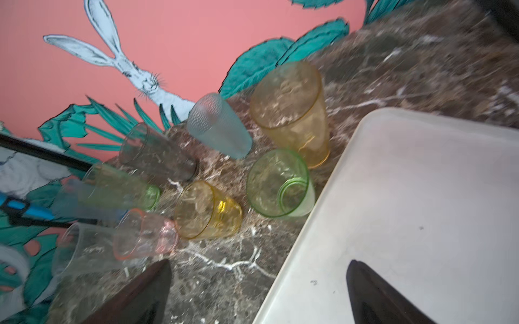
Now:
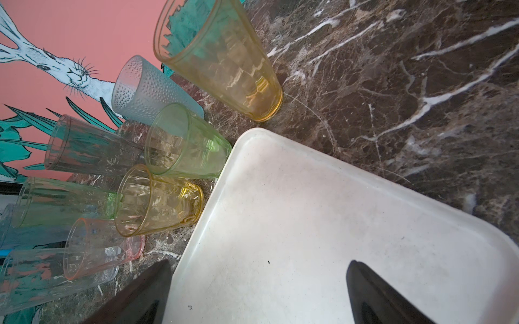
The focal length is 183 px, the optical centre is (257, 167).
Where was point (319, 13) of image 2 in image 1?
[369, 91]
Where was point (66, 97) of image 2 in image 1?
[134, 98]
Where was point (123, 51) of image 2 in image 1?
[192, 74]
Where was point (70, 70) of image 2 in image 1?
[145, 80]
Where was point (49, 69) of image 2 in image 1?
[130, 76]
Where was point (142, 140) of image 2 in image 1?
[188, 149]
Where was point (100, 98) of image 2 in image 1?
[160, 104]
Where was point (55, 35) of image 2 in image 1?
[146, 54]
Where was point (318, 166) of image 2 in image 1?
[350, 220]
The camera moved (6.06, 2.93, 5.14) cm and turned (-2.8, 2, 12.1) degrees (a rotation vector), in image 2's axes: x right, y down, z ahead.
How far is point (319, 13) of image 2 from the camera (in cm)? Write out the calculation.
Match in image 1: (369, 91)
Lens distortion: small, but non-square pixels can throw off triangulation
Depth by eye ≈ 24.7 cm
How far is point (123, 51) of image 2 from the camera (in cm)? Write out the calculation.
Match in image 1: (192, 74)
Lens distortion: small, but non-square pixels can throw off triangulation
Depth by eye ≈ 37.4 cm
